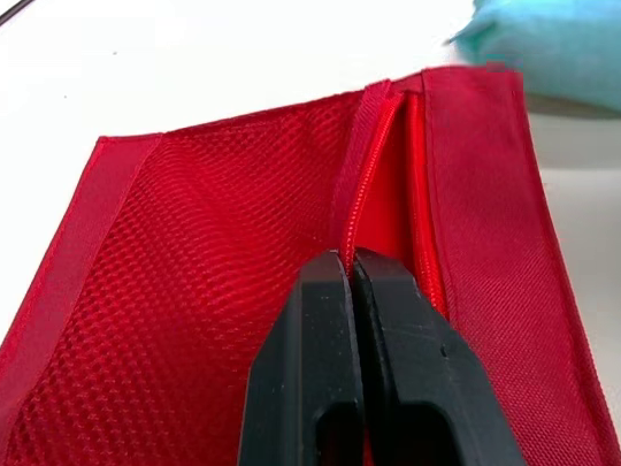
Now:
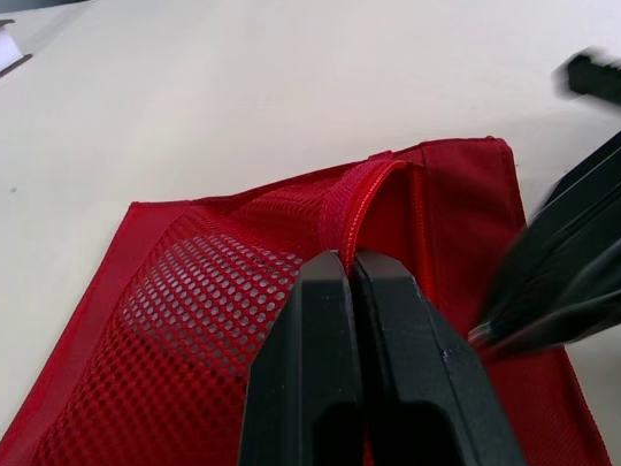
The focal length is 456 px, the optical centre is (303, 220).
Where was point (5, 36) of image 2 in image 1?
out of view
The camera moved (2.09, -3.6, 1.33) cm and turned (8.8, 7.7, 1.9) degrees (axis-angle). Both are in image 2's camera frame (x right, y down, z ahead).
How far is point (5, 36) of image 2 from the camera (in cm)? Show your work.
Same point in image 1: out of view, so can't triangulate
Estimated depth ≈ 42.2 cm
